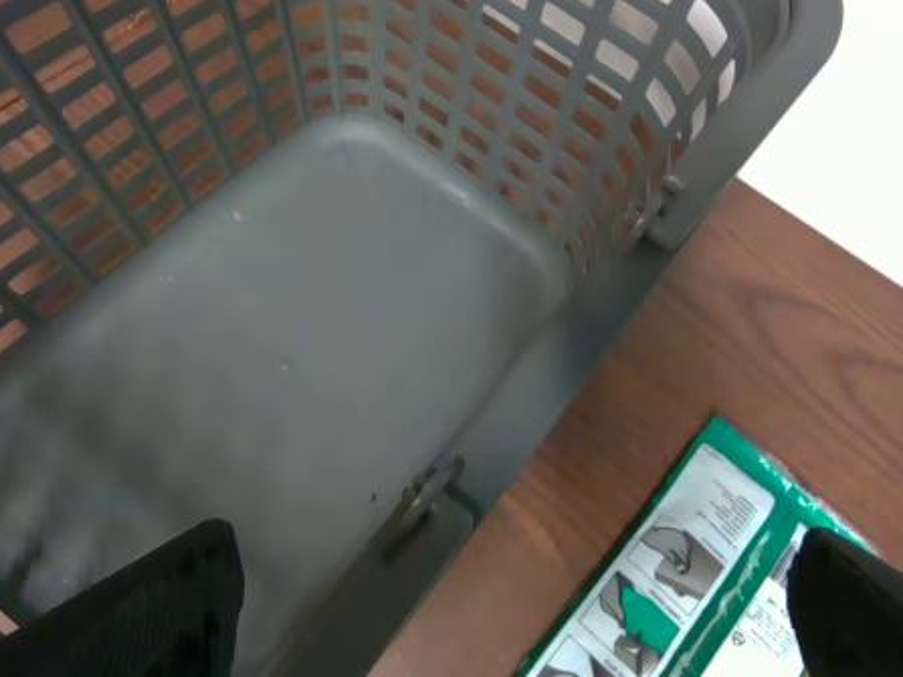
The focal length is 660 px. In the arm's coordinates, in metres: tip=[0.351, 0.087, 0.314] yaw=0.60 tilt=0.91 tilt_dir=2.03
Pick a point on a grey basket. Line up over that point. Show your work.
Grey basket: pixel (477, 120)
Where the gripper would land: (415, 621)
Offset right in the picture ≈ 0.014 m
Offset up in the picture ≈ 0.303 m
Picture right, in the arm's axes = (cos(yaw), sin(yaw)) = (cos(0.60), sin(0.60)) = (0.825, 0.565)
Picture up, in the arm's axes = (-sin(yaw), cos(yaw)) = (-0.565, 0.825)
Move = offset right × picture right + offset up × picture up = 0.014 × (0.825, 0.565) + 0.303 × (-0.565, 0.825) = (-0.160, 0.258) m
Goal = tip + move = (0.351, 0.087) + (-0.160, 0.258) = (0.191, 0.345) m
Length of the move = √((-0.160)² + 0.258²) = 0.304 m
Already lined up (within 0.02 m)? 0.304 ≥ 0.02, so no
